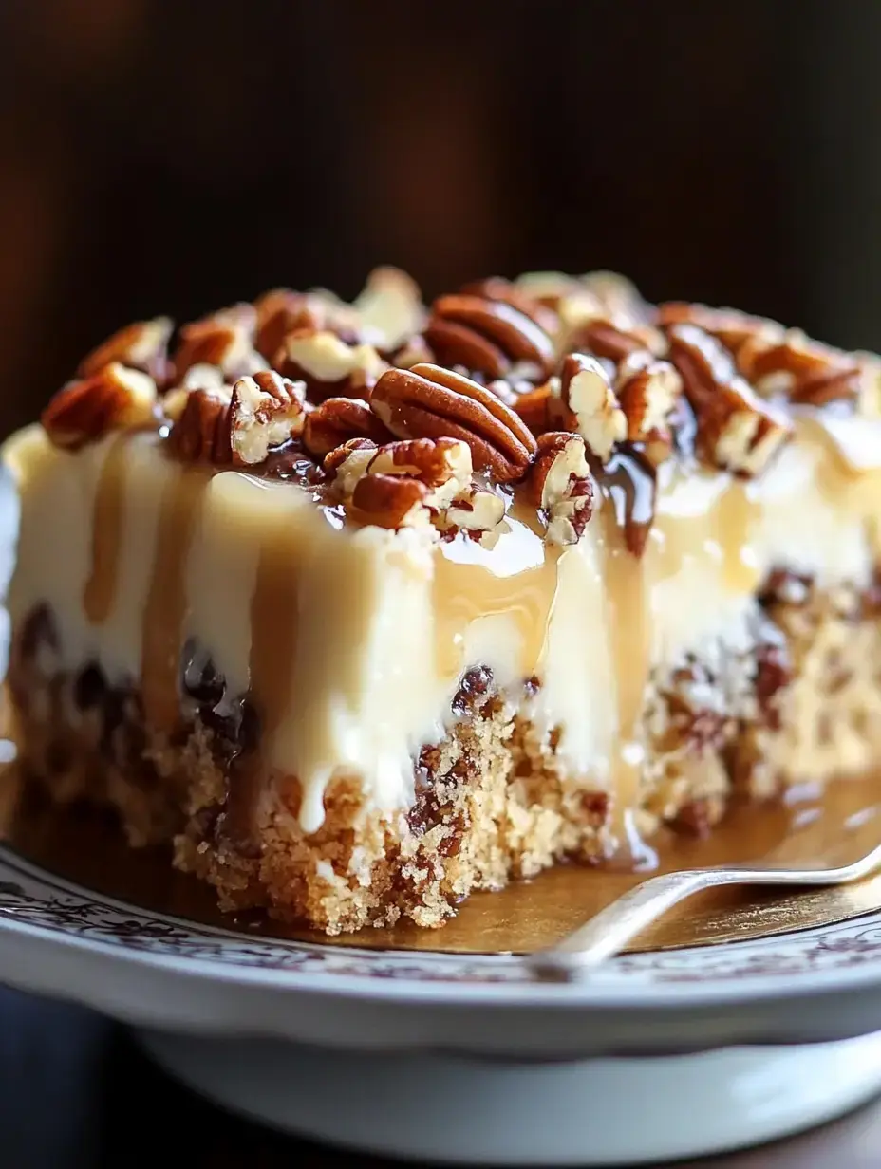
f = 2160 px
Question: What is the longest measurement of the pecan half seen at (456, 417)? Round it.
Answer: about 1 inch

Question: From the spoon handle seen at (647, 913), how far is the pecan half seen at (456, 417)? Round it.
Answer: about 3 inches

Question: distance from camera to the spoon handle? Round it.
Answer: about 13 inches

